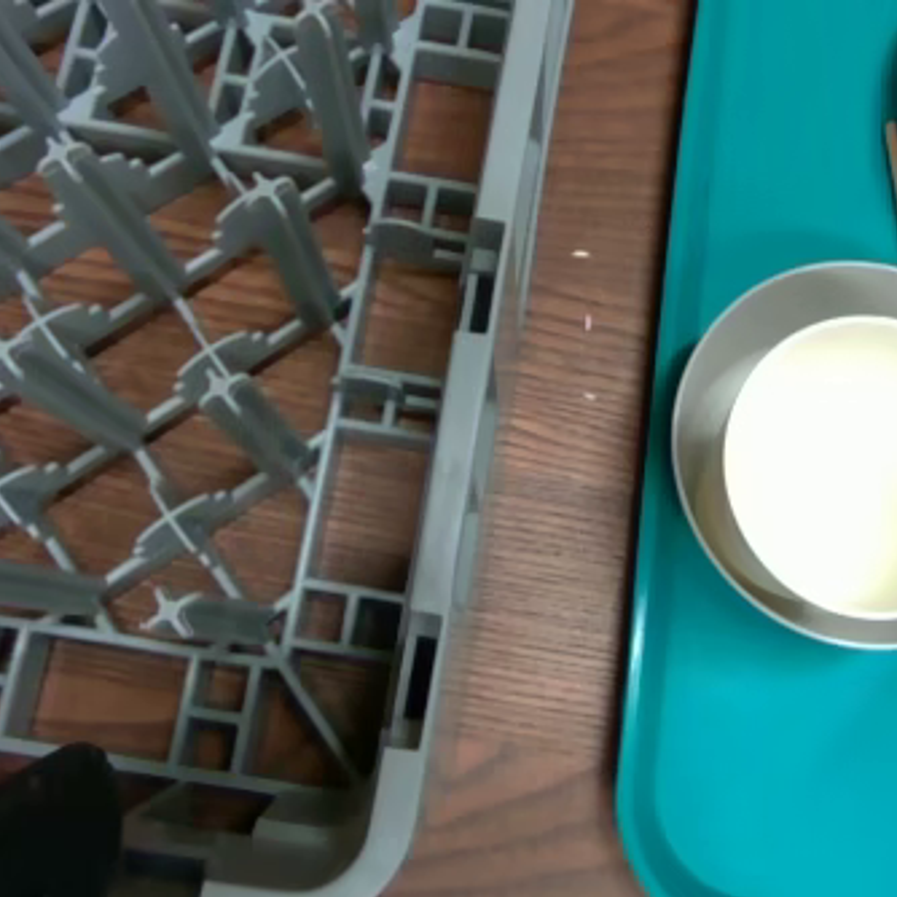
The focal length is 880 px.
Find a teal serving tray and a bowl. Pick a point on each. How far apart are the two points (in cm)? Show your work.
Teal serving tray: pixel (801, 742), depth ≈ 29.3 cm
Bowl: pixel (839, 291), depth ≈ 27.6 cm
Offset in the image plane ≈ 14.8 cm
Depth offset = 29.3 - 27.6 = 1.7 cm
Total distance = √(offset in the image plane² + depth offset²) = √(14.8² + 1.7²) = 14.9 cm
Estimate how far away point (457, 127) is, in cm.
32.3
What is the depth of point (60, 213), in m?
0.282
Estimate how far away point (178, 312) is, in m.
0.300
